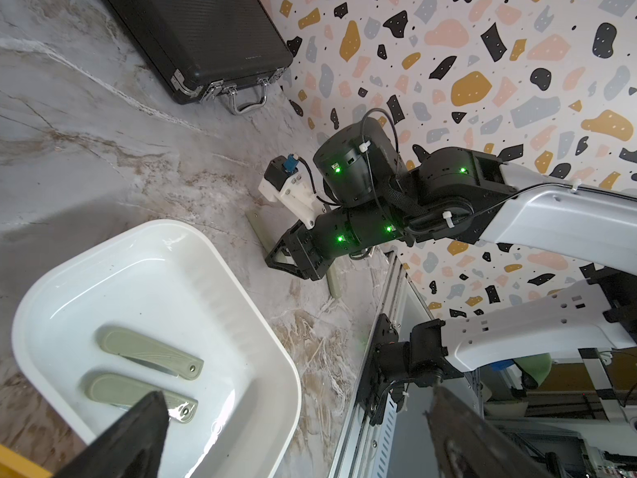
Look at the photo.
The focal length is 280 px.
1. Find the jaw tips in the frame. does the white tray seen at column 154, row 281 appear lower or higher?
Higher.
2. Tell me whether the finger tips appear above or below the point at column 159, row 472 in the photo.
Above.
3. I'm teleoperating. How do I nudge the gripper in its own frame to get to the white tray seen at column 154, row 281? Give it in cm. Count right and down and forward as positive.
(-15.4, 7.6, 18.4)
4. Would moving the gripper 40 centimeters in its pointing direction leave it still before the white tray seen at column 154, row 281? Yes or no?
No.
